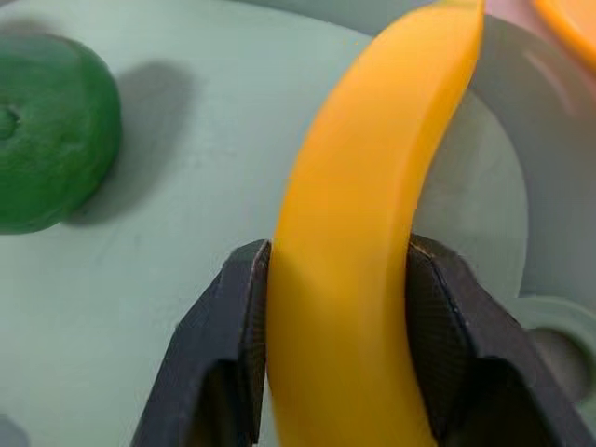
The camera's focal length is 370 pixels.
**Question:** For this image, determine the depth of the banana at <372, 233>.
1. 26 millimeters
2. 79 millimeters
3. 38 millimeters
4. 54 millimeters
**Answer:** 2

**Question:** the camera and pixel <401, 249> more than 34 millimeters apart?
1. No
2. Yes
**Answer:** 2

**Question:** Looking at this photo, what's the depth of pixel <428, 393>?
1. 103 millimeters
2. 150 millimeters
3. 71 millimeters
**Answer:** 3

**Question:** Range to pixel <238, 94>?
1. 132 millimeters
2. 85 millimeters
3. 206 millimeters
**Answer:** 1

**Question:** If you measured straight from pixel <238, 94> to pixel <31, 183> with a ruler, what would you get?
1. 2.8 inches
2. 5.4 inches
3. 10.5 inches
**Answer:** 1

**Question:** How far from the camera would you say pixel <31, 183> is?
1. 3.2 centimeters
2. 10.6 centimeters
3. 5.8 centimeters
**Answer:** 2

